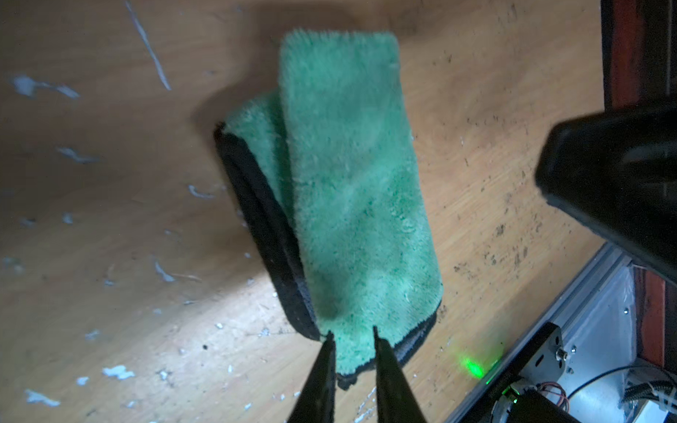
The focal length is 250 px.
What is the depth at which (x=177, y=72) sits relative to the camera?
10.9 cm

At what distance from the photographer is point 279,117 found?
115mm

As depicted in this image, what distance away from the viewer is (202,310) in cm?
12.7

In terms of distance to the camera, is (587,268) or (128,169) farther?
(587,268)

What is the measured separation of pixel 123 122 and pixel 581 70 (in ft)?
1.214

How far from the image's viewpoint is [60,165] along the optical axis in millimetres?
99

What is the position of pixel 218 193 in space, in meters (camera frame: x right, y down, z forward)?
(-0.057, -0.008, 0.122)

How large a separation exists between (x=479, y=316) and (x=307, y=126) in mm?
222

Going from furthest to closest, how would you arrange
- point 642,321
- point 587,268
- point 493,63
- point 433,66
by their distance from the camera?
1. point 642,321
2. point 587,268
3. point 493,63
4. point 433,66

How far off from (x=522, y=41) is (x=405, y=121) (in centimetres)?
15.5

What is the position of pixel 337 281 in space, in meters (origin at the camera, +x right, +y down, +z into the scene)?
(0.000, 0.030, 0.115)

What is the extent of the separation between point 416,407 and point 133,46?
15.4cm

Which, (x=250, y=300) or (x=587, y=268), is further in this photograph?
(x=587, y=268)

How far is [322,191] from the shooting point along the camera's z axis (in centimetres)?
11.1

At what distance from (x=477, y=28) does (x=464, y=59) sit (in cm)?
2.4

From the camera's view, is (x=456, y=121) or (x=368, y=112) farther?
(x=456, y=121)

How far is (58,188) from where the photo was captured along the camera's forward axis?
10.0cm

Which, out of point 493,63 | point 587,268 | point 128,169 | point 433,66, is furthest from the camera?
point 587,268

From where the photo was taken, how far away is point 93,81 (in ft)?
0.326

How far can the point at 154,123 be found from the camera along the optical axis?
4.27 inches

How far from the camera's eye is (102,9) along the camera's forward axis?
0.097 meters

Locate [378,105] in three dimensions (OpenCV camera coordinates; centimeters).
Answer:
(2.0, -4.9, 12.1)

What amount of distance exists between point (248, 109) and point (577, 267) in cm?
39.2
